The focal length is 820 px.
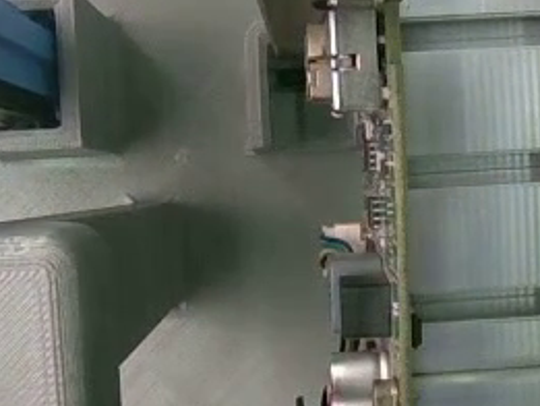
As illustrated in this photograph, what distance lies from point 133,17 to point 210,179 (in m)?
0.050

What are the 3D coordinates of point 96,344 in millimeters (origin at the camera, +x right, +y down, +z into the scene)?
(-21, 17, 100)

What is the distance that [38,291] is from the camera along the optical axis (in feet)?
0.306

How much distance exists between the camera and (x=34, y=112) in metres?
0.188

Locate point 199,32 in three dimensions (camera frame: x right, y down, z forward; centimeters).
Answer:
(-2.0, -4.8, 23.3)

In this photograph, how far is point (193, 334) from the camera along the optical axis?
234mm

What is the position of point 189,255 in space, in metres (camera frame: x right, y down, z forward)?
(-0.023, 0.015, 0.233)

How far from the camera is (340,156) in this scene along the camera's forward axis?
232 millimetres

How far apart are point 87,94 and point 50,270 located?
11.4 cm

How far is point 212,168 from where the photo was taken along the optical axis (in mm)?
233

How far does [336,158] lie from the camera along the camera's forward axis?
23.2cm

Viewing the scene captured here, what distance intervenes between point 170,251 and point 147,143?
0.036 m

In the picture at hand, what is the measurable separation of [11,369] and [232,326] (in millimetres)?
143

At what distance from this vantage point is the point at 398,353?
11.7 cm

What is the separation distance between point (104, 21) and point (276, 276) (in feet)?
0.275

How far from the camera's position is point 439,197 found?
9.32 inches

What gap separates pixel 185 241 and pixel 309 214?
36 millimetres

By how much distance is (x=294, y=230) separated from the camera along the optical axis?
23.3cm
